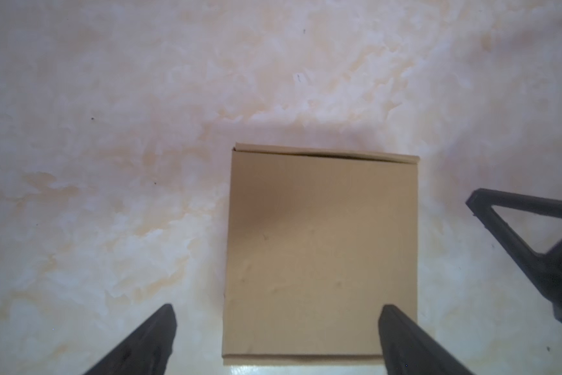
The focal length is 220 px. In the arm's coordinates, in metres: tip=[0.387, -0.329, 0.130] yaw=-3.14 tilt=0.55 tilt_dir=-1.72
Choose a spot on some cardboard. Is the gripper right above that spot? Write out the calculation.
Cardboard: pixel (322, 244)
Where the gripper would land: (265, 271)
Offset right in the image ≈ 0.045 m
Offset up in the image ≈ 0.019 m
Image right, in the arm's axes = (cos(yaw), sin(yaw)) = (cos(-3.14), sin(-3.14)) = (-1.000, -0.002)
Image up, in the arm's axes = (-sin(yaw), cos(yaw)) = (0.002, -1.000)
Move = offset right × image right + offset up × image up = 0.045 × (-1.000, -0.002) + 0.019 × (0.002, -1.000) = (-0.045, -0.019) m
Goal = tip + move = (0.387, -0.329) + (-0.045, -0.019) = (0.342, -0.348) m
Distance to move = √((-0.045)² + (-0.019)²) = 0.049 m
Lined up (within 0.02 m)? 0.049 ≥ 0.02, so no
